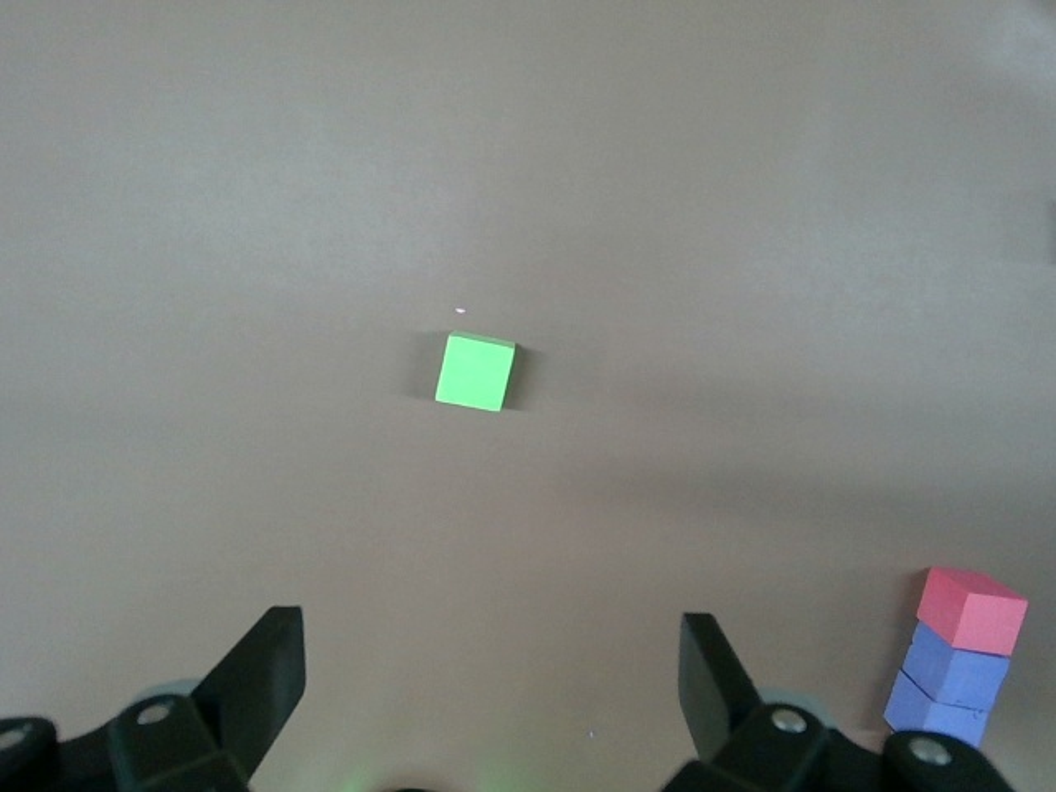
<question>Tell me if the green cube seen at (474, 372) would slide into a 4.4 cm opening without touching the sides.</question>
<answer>No.</answer>
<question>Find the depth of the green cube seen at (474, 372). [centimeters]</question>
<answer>~57.2 cm.</answer>
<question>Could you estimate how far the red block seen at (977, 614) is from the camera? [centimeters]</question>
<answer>~61.4 cm.</answer>
